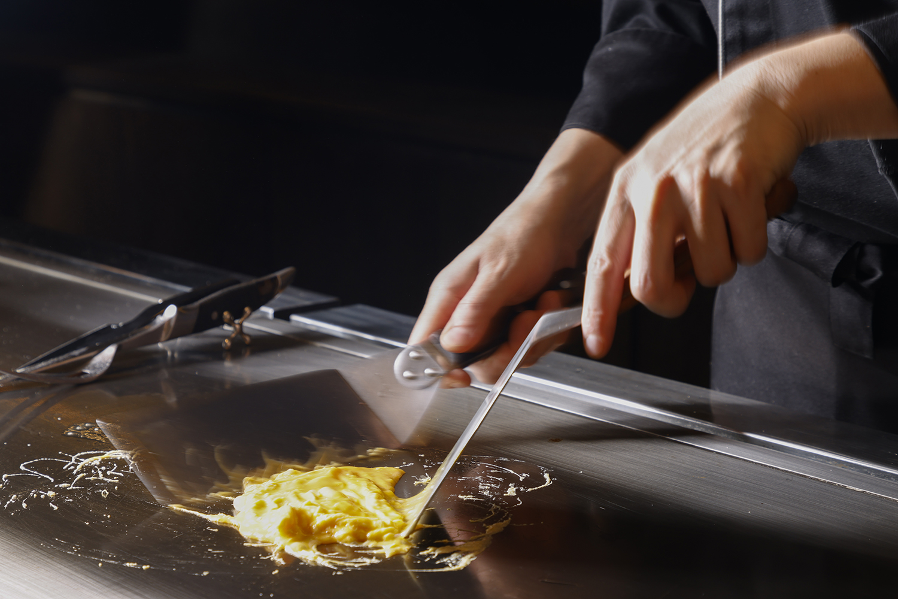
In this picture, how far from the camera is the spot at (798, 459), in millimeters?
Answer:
Roughly 692 mm
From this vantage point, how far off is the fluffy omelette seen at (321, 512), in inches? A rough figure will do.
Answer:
Roughly 24 in
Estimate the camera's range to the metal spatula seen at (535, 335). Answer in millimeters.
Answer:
Roughly 679 mm
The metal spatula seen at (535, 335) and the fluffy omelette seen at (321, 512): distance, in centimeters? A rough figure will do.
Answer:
Roughly 16 cm
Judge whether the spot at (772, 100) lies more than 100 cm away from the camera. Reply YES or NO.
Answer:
NO
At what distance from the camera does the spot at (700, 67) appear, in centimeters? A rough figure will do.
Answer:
Roughly 91 cm
